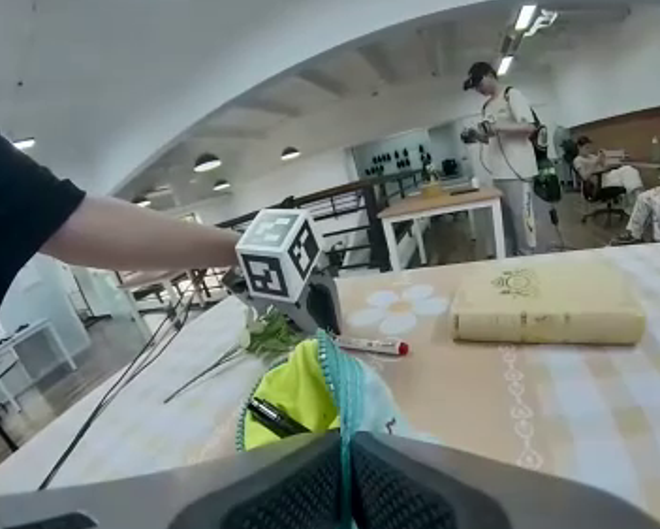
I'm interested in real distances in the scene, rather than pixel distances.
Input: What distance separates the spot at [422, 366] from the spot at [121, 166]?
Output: 5161 millimetres
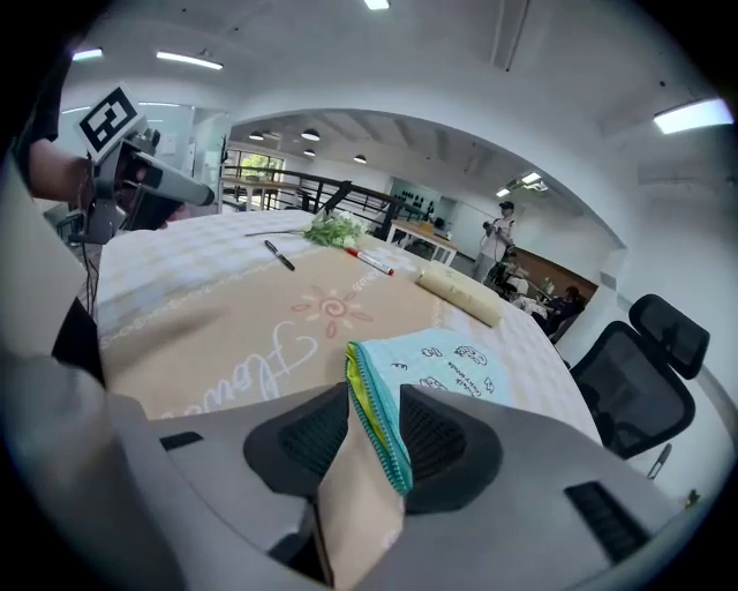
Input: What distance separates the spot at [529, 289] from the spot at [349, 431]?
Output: 4552 millimetres
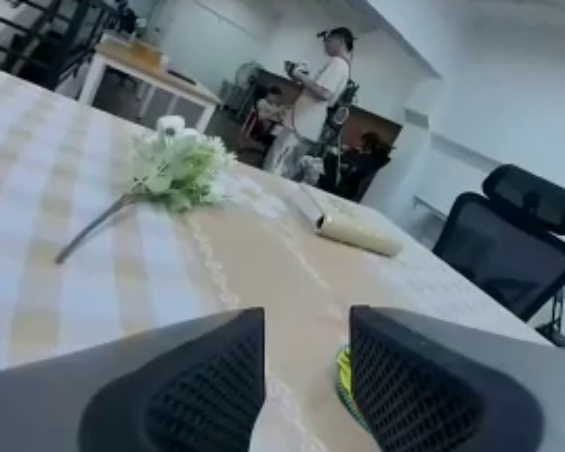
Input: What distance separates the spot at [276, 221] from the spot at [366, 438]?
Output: 381 millimetres
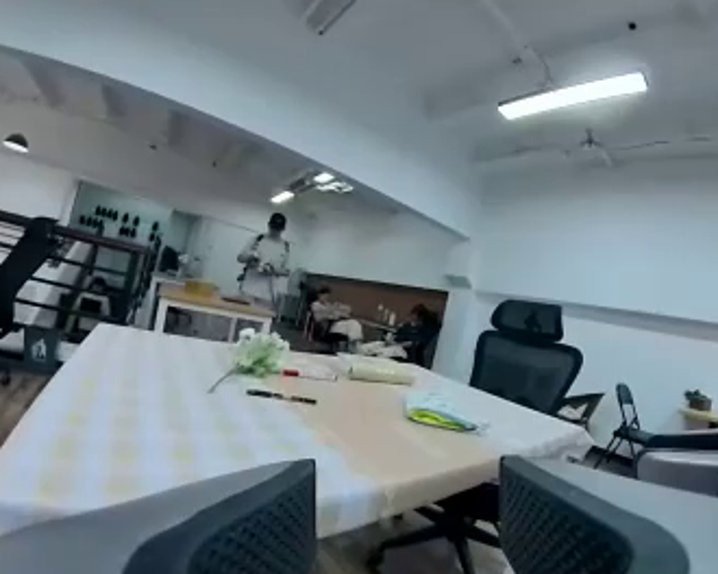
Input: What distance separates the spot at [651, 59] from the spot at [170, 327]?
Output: 5926 millimetres
